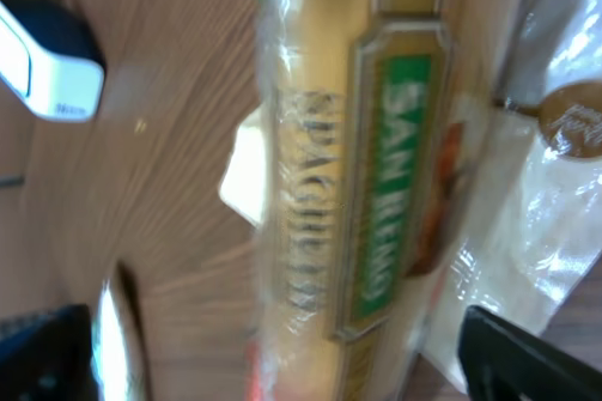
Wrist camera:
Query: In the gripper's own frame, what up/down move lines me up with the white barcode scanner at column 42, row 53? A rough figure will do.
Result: up: 0.03 meters
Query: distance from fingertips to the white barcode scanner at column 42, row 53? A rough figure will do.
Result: 0.39 meters
